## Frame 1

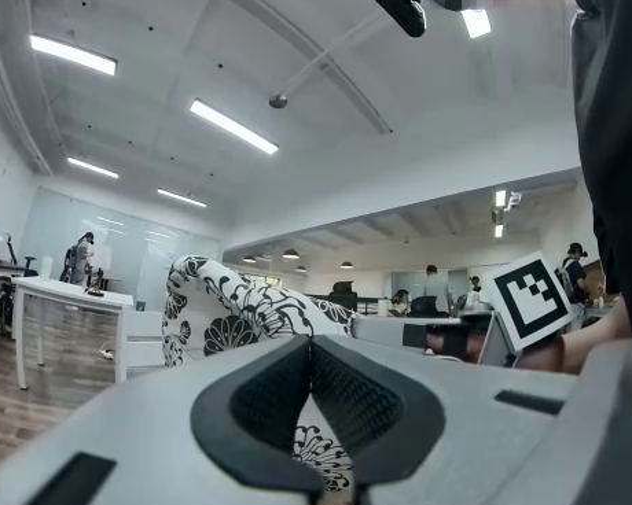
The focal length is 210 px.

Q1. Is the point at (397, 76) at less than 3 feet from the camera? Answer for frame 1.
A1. No.

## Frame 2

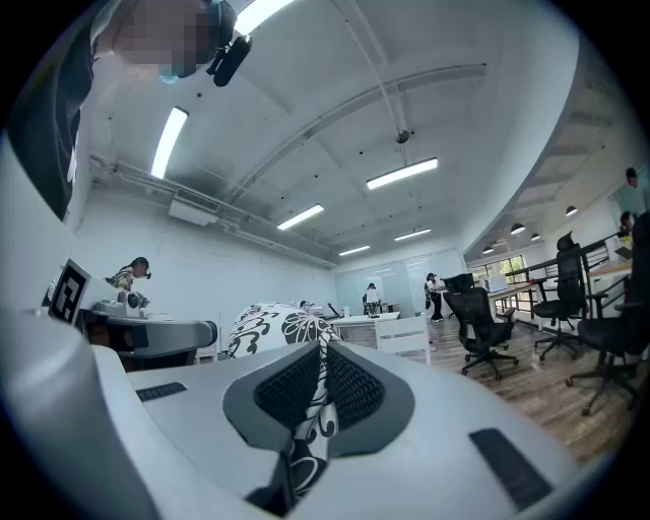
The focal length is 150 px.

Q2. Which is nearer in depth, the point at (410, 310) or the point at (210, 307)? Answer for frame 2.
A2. The point at (210, 307).

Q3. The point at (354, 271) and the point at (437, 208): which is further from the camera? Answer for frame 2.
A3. The point at (354, 271).

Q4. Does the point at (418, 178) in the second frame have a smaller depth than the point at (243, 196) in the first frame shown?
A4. Yes.

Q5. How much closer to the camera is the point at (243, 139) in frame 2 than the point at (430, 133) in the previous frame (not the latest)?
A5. 1.7 feet.

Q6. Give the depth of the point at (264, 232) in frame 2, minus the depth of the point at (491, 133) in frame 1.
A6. 8.4 feet.

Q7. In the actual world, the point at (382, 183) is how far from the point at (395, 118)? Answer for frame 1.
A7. 3.4 feet.

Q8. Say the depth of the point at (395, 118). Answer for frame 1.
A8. 8.6 feet.

